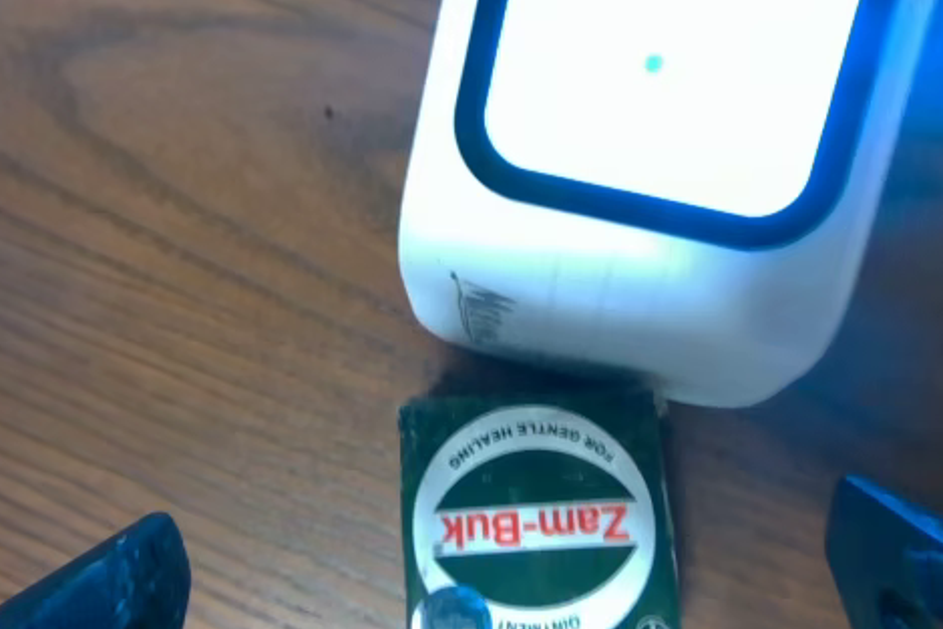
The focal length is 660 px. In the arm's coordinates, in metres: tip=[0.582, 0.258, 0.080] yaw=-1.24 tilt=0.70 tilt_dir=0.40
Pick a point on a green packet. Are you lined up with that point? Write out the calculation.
Green packet: at (539, 559)
Where the gripper would land if lowered straight down: (500, 534)
Error right in the image ≈ 0.009 m
Error up in the image ≈ -0.005 m
Image right, in the arm's axes = (cos(yaw), sin(yaw)) = (cos(-1.24), sin(-1.24)) = (0.325, -0.946)
Image up, in the arm's axes = (-sin(yaw), cos(yaw)) = (0.946, 0.325)
Move = error right × image right + error up × image up = 0.009 × (0.325, -0.946) + (-0.005) × (0.946, 0.325) = (-0.002, -0.010) m
Goal = tip + move = (0.582, 0.258) + (-0.002, -0.010) = (0.580, 0.248) m
Distance to move = √((-0.002)² + (-0.010)²) = 0.010 m
Lined up (within 0.02 m)? 0.010 < 0.02, so yes
